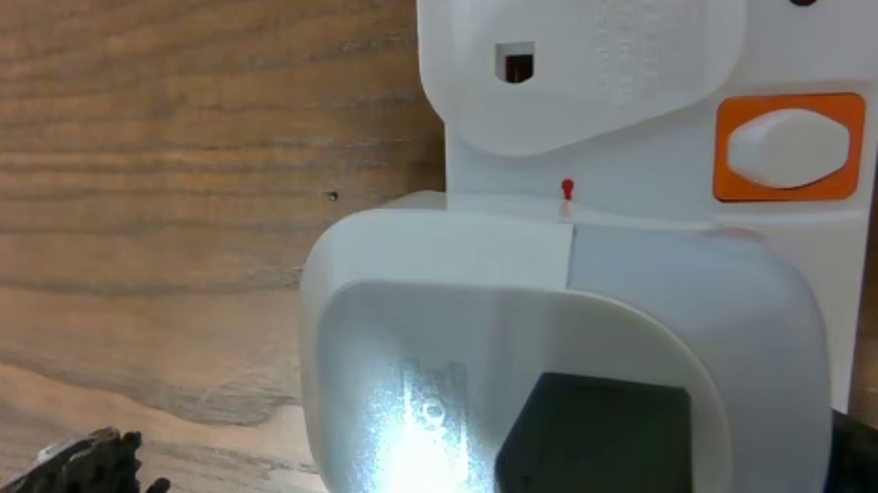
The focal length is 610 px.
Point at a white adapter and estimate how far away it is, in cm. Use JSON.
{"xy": [655, 36], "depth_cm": 8.7}
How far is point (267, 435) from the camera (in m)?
0.165
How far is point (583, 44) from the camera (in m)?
0.091
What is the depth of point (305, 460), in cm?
16.3
